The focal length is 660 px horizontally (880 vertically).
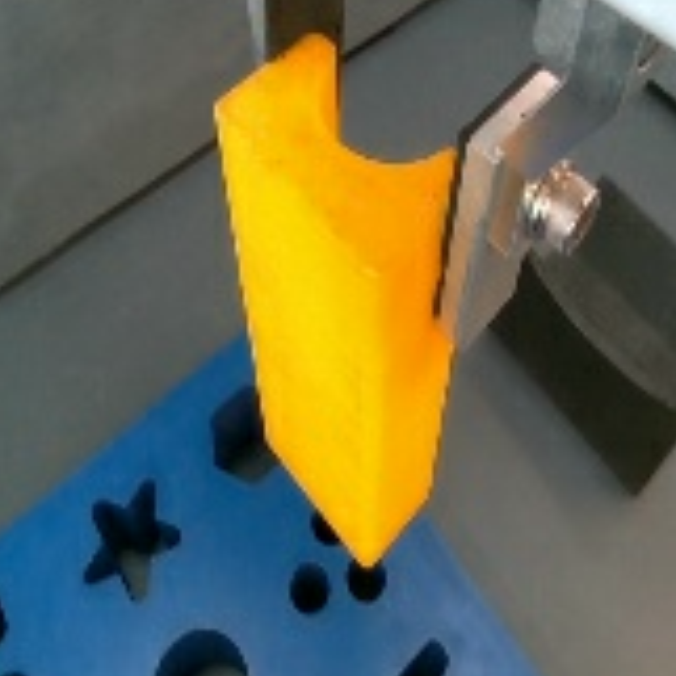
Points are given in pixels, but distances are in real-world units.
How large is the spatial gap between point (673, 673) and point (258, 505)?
224 mm

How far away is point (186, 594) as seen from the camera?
30.2cm

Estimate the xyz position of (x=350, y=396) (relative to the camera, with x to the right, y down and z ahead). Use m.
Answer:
(0.003, 0.009, 0.141)

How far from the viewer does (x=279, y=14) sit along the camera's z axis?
13.5cm

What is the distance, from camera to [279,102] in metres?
0.133

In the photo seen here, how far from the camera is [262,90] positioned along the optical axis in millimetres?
135

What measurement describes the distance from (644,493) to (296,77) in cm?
32.5

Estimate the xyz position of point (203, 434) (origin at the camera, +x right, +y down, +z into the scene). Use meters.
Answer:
(-0.069, 0.037, 0.336)

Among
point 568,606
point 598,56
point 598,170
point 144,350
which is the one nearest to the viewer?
point 598,56

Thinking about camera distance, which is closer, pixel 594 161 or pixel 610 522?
pixel 610 522

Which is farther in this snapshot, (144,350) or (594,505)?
(144,350)

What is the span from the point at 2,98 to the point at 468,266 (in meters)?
0.398

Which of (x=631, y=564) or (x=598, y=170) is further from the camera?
(x=598, y=170)

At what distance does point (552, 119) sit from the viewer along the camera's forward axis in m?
0.106

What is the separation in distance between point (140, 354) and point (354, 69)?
0.248m

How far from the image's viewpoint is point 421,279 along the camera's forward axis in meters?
0.123

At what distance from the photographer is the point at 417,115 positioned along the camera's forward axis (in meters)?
0.510

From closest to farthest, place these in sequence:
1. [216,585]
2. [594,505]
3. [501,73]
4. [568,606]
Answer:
1. [216,585]
2. [568,606]
3. [594,505]
4. [501,73]

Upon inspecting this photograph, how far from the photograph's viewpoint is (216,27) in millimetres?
477

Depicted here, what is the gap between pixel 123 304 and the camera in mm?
431

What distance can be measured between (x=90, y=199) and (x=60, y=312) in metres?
0.064

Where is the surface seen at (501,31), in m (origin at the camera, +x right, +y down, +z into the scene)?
(0.138, -0.194, 0.554)

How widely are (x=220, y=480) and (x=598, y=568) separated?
0.685 feet
